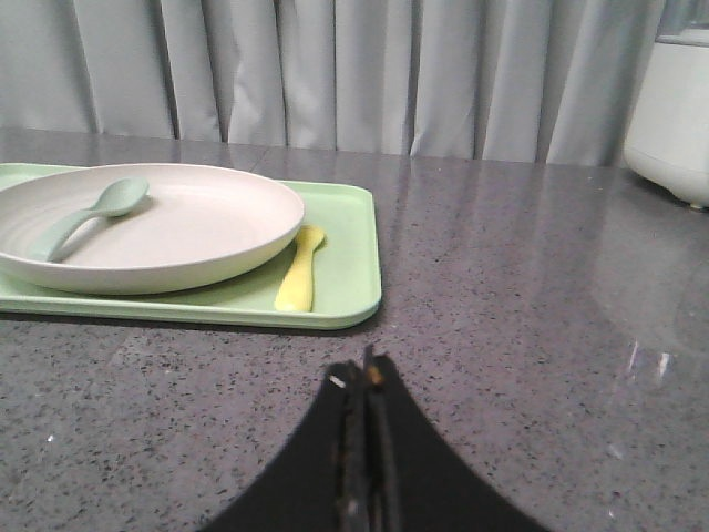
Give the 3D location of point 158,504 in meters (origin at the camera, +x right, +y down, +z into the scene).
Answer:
(-0.070, 0.091, 0.200)

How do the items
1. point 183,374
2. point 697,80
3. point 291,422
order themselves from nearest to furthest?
point 291,422 → point 183,374 → point 697,80

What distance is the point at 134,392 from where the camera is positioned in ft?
0.84

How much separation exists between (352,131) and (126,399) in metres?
0.54

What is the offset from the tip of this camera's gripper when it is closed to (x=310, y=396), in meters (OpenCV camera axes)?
(-0.022, 0.036, 0.145)

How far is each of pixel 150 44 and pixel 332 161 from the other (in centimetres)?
27.5

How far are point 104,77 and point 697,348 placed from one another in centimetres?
70.9

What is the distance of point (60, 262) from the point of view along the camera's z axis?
361 mm

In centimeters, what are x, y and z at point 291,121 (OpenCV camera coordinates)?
(-8.0, -17.9, 74.3)

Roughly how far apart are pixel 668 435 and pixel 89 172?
1.509 feet

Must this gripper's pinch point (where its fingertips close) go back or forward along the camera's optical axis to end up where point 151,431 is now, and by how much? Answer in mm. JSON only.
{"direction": "forward", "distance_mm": 118}

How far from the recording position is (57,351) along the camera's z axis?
0.28 meters

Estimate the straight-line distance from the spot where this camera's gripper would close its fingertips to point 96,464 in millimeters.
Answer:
151

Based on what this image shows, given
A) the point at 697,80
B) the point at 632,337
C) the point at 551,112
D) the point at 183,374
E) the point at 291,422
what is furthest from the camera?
the point at 551,112

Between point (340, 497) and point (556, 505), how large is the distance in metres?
0.18

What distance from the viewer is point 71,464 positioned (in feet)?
0.70

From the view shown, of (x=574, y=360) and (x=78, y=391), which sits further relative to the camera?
(x=574, y=360)

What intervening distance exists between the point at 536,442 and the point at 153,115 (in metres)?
0.66

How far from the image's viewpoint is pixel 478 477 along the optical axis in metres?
0.07

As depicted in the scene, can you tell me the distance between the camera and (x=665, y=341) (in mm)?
327

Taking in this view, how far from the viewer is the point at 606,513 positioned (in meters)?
0.21

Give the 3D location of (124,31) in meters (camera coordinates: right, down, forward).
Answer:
(-0.283, -0.276, 0.687)

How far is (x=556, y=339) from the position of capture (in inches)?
12.69

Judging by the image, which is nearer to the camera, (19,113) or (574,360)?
(574,360)

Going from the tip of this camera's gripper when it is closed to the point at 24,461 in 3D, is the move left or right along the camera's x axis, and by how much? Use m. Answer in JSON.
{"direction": "left", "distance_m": 0.130}

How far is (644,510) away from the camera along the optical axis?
210mm

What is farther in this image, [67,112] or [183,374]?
[67,112]
